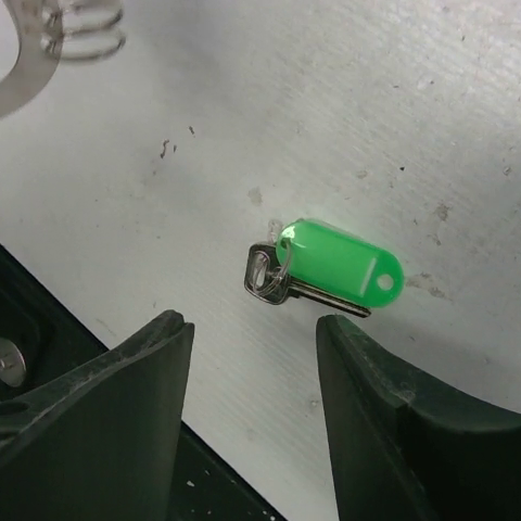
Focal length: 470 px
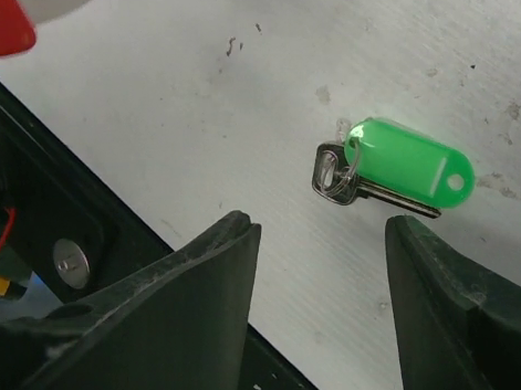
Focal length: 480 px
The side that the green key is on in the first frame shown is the right.
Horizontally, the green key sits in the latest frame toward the right.
